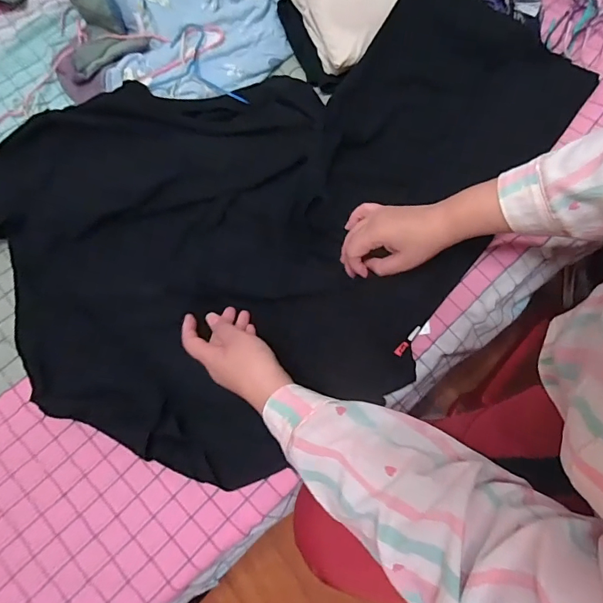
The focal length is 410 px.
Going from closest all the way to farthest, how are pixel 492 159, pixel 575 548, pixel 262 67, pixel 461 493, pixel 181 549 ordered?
pixel 575 548
pixel 461 493
pixel 181 549
pixel 492 159
pixel 262 67

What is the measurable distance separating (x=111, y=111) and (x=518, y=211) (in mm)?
600

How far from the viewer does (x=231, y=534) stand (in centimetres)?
51.1

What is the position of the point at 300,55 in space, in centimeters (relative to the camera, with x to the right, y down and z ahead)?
(0.4, -42.5, 69.6)

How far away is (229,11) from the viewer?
0.670 metres

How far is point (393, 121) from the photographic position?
2.025 feet

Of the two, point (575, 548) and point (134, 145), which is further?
point (134, 145)

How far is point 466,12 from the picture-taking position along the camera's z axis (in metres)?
0.604

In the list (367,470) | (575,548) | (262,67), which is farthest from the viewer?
(262,67)

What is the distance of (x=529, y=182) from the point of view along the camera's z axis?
38.9 cm

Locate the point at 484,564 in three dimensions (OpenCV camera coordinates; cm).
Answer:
(12.6, 17.8, 27.7)

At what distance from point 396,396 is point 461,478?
200 millimetres

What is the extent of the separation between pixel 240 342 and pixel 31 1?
769 millimetres

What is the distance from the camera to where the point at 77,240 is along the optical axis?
63.8cm

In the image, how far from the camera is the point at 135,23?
707 mm

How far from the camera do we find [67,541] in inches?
21.10

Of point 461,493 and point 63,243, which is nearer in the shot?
point 461,493

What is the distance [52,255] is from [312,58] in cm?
50.9

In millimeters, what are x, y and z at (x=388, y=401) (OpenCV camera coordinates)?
(117, 128, 530)

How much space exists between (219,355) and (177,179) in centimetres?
30.7

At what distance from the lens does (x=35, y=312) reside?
0.618 m

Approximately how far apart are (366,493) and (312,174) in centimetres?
44.0

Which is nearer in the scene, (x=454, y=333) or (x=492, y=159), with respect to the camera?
(x=454, y=333)
